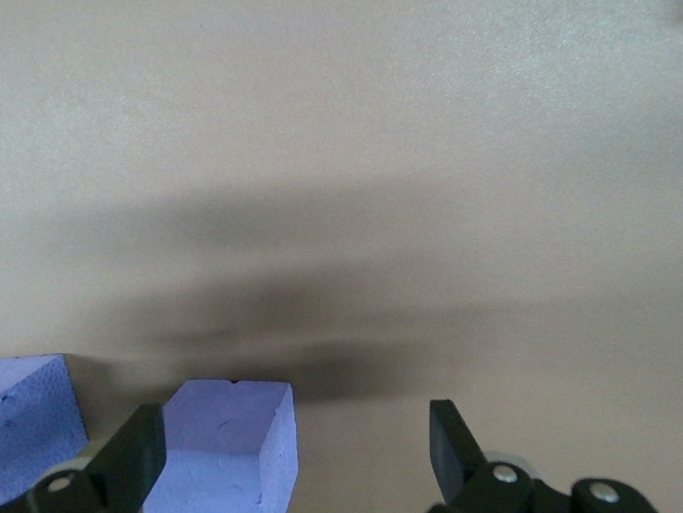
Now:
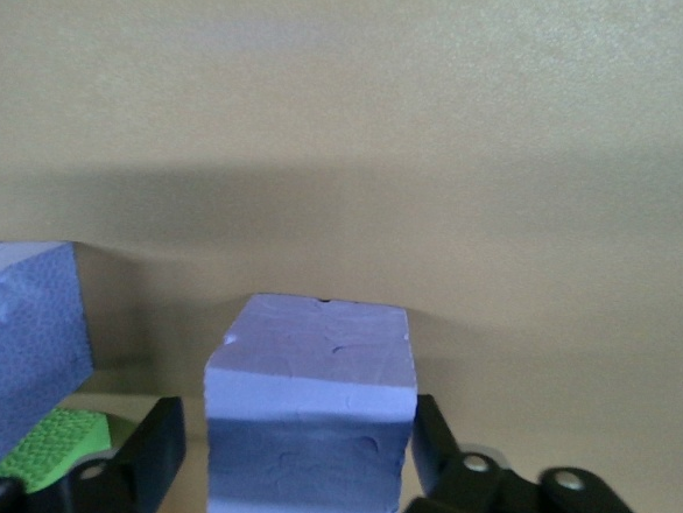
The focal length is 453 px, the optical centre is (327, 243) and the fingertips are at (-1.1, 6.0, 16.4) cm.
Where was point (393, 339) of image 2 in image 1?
[266, 413]
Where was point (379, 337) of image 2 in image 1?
[257, 412]
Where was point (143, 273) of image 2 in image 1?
[112, 370]
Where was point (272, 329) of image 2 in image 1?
[185, 411]
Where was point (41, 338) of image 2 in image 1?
[44, 426]
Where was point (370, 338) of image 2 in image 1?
[250, 413]
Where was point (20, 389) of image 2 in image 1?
[30, 464]
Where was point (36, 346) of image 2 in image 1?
[41, 432]
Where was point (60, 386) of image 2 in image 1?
[61, 457]
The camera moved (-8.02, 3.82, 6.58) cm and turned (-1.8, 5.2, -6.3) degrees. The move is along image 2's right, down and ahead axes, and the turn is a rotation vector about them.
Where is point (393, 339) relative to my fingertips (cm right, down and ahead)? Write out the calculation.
Match in image 1: (266, 413)
Lens distortion: small
With the camera's turn undone = (266, 413) rotated by (1.8, -5.2, 6.3) degrees = (207, 390)
Disparity in x = 207 − 393 = -186 px
Pixels from centre = 207 − 327 = -120 px
Depth = (focal length × move right − pixels from centre × move ahead) ÷ disparity = (453 × (-8.02) − (-120) × 6.58) ÷ (-186) = (-3633.06 − (-789.6)) ÷ (-186) = -2843.46 ÷ (-186) = 15.3 cm
Right of the camera = (x − centre x) × depth ÷ focal length = (393 − 327) × 15.3 ÷ 453 = 2.2 cm
Down from the camera = (y − centre y) × depth ÷ focal length = (339 − 243) × 15.3 ÷ 453 = 3.2 cm
Offset = (right, down, depth) − fingertips = (2.2, 3.2, 15.3) − (-1.1, 6.0, 16.4) = (3.3, -2.8, -1.1) cm
Between the fingers? no
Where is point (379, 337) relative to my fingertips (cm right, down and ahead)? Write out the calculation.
Match in image 1: (257, 412)
Lens distortion: small
With the camera's turn undone = (257, 412) rotated by (1.8, -5.2, 6.3) degrees = (198, 388)
Disparity in x = 198 − 379 = -181 px
Pixels from centre = 198 − 327 = -129 px
Depth = (focal length × move right − pixels from centre × move ahead) ÷ disparity = (453 × (-8.02) − (-129) × 6.58) ÷ (-181) = (-3633.06 − (-848.82)) ÷ (-181) = -2784.24 ÷ (-181) = 15.4 cm
Right of the camera = (x − centre x) × depth ÷ focal length = (379 − 327) × 15.4 ÷ 453 = 1.8 cm
Down from the camera = (y − centre y) × depth ÷ focal length = (337 − 243) × 15.4 ÷ 453 = 3.2 cm
Offset = (right, down, depth) − fingertips = (1.8, 3.2, 15.4) − (-1.1, 6.0, 16.4) = (2.9, -2.8, -1.0) cm
Between the fingers? no
